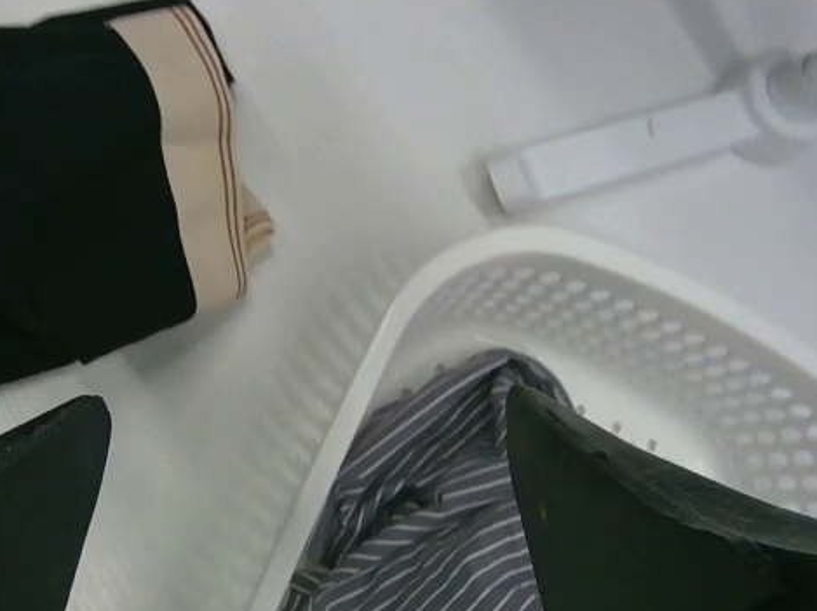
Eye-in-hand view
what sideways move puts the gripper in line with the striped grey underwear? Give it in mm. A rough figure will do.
right 37

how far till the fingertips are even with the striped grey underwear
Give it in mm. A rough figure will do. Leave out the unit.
6

